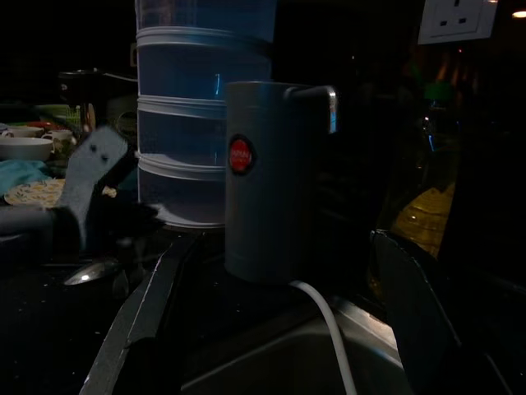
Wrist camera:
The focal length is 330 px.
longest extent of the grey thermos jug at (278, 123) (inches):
9.2
